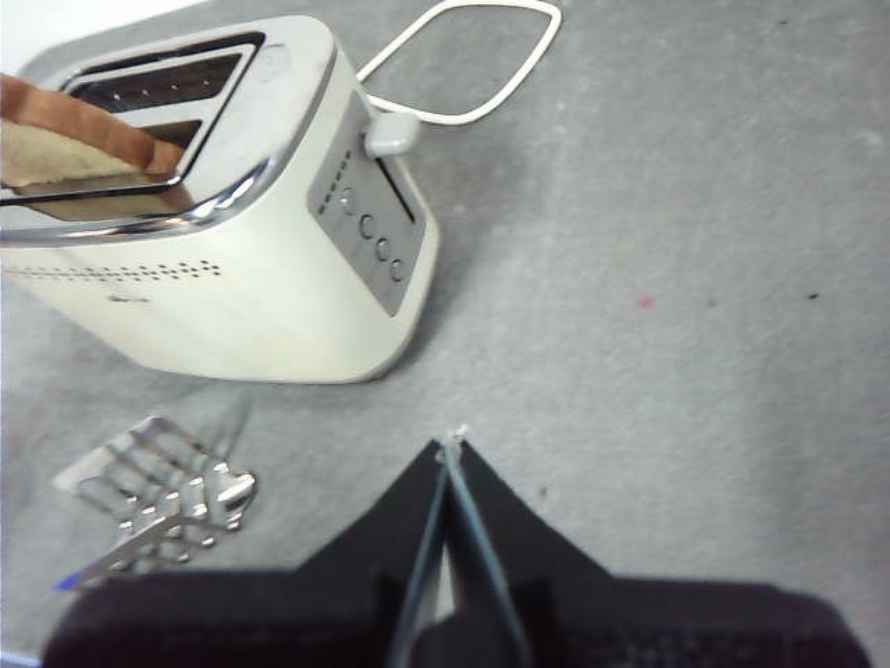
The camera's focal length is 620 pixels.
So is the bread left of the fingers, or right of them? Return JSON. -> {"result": "left"}
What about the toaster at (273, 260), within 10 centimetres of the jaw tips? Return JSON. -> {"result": false}
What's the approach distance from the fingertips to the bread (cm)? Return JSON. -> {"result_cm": 19.3}
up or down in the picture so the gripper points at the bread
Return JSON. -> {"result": "up"}
